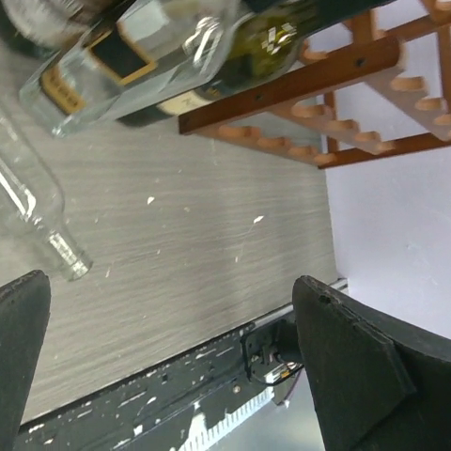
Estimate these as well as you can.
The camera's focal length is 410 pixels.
closest to fingertips? the wine rack at (368,61) / the wine bottle at (272,35) Answer: The wine bottle
